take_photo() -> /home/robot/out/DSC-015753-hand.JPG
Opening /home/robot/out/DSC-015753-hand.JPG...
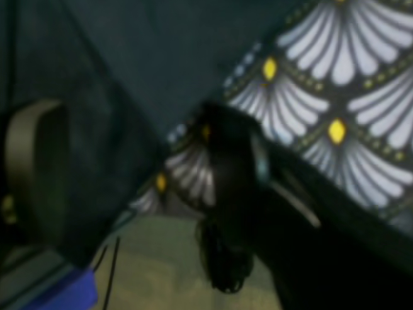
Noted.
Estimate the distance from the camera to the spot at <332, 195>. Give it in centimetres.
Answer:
About 7.6 centimetres
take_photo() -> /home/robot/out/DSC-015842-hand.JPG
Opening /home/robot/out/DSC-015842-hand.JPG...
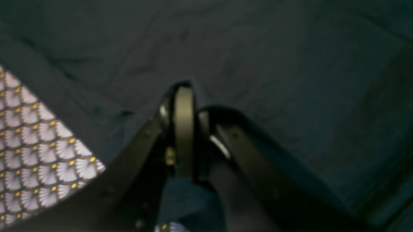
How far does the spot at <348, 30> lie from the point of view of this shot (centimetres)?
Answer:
About 21.8 centimetres
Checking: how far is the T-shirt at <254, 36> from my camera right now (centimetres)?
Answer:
About 23.0 centimetres
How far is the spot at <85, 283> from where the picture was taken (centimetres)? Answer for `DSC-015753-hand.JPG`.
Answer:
About 34.8 centimetres
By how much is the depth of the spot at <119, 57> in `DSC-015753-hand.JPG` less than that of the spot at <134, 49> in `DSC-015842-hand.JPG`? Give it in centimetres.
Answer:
12.7 centimetres
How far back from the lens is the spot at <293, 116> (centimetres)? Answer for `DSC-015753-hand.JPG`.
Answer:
About 11.1 centimetres
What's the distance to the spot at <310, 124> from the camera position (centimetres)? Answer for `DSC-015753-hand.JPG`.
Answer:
About 11.0 centimetres
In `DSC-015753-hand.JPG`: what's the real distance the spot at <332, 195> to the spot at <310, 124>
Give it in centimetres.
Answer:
About 3.8 centimetres
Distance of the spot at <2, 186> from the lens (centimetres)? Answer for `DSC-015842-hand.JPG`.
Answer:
About 25.9 centimetres
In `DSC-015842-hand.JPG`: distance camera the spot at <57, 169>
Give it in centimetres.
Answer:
About 24.7 centimetres
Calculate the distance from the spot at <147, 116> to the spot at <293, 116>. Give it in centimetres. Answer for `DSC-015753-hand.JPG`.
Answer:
About 4.8 centimetres
